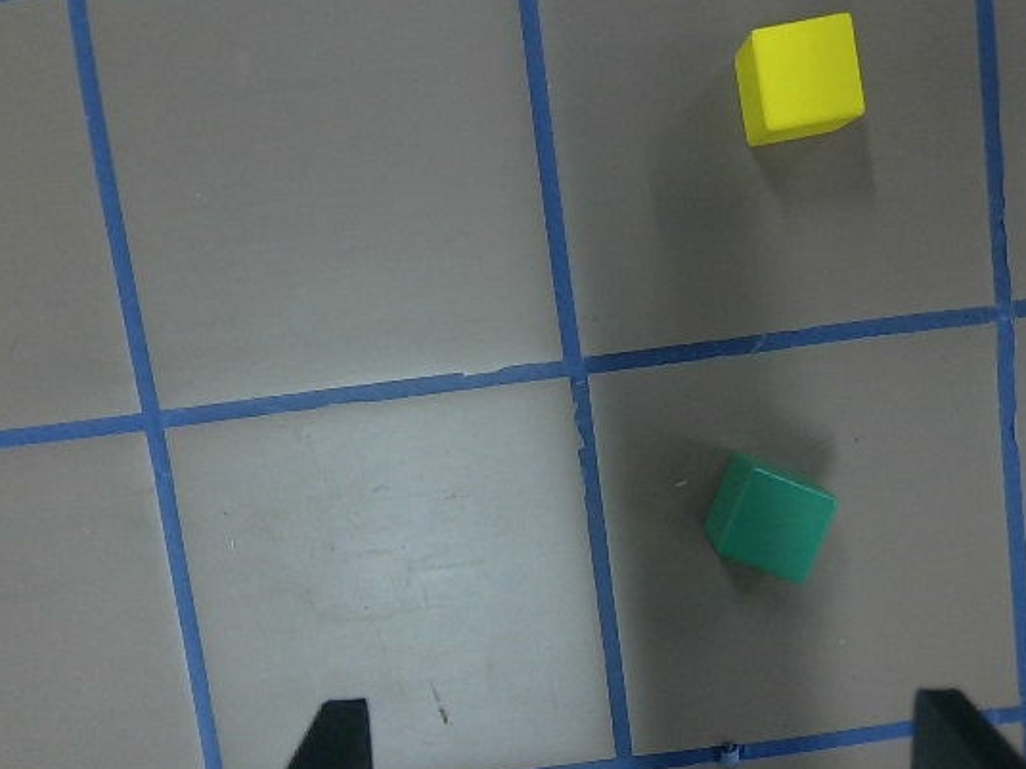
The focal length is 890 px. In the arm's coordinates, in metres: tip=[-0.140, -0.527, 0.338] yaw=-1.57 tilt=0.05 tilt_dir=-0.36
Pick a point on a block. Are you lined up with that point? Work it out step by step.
Block: pixel (797, 67)
Where the gripper would land: (583, 455)
Gap right in the image ≈ 0.106 m
Gap up in the image ≈ 0.196 m
Image right, in the arm's axes = (cos(yaw), sin(yaw)) = (cos(-1.57), sin(-1.57)) = (0.001, -1.000)
Image up, in the arm's axes = (-sin(yaw), cos(yaw)) = (1.000, 0.001)
Move = gap right * image right + gap up * image up = 0.106 * (0.001, -1.000) + 0.196 * (1.000, 0.001) = (0.196, -0.106) m
Target = tip + move = (-0.140, -0.527) + (0.196, -0.106) = (0.056, -0.633) m
Length of the move = sqrt(0.196^2 + (-0.106)^2) = 0.223 m
Lined up (within 0.02 m)? 0.223 >= 0.02, so no
